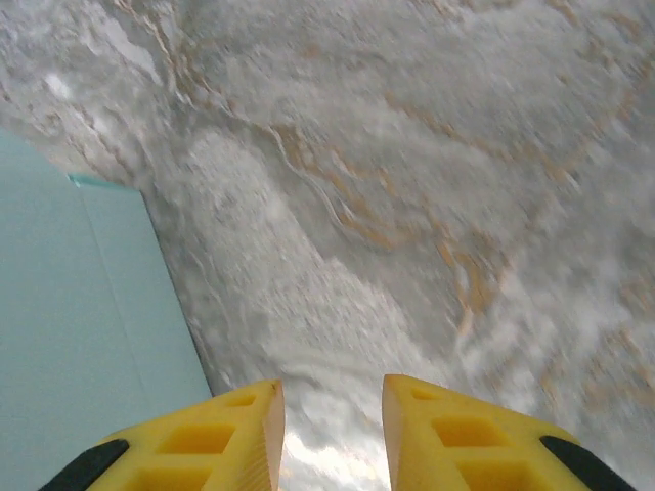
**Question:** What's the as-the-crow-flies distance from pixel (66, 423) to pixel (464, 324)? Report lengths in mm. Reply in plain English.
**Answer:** As the crow flies, pixel (66, 423) to pixel (464, 324) is 143 millimetres.

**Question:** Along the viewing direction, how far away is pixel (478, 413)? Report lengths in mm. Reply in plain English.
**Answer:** Along the camera's viewing axis, pixel (478, 413) is 72 millimetres out.

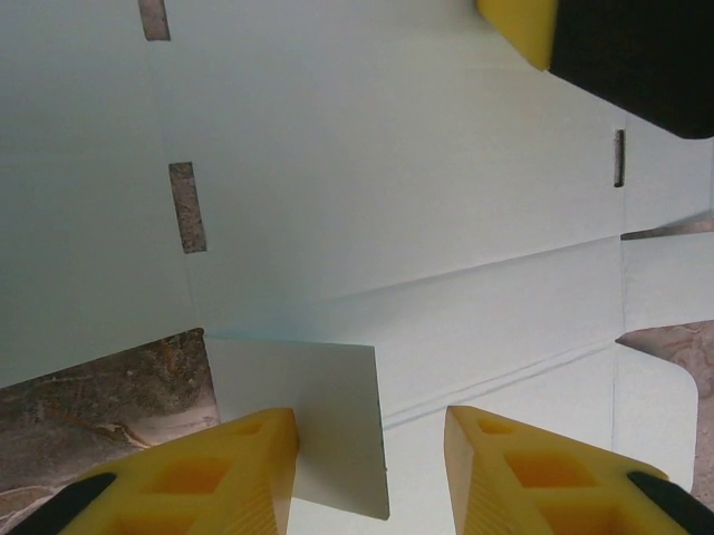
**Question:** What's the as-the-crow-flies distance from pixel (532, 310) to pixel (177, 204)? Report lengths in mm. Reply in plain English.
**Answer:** As the crow flies, pixel (532, 310) to pixel (177, 204) is 117 millimetres.

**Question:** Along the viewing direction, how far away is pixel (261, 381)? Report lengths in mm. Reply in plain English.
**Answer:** Along the camera's viewing axis, pixel (261, 381) is 101 millimetres out.

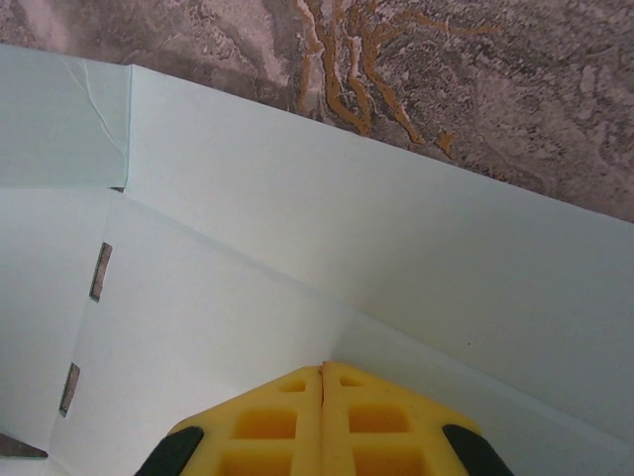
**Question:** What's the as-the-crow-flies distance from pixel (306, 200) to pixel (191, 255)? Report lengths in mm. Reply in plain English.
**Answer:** As the crow flies, pixel (306, 200) to pixel (191, 255) is 40 millimetres.

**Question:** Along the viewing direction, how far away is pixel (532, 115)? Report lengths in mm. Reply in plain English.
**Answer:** Along the camera's viewing axis, pixel (532, 115) is 79 millimetres out.

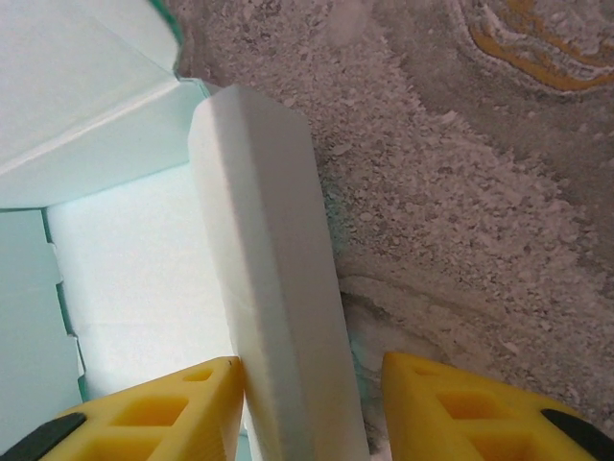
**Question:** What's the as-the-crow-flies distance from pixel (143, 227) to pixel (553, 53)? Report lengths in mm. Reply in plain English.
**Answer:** As the crow flies, pixel (143, 227) to pixel (553, 53) is 134 millimetres.

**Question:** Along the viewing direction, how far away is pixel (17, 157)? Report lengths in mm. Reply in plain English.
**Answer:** Along the camera's viewing axis, pixel (17, 157) is 100 millimetres out.

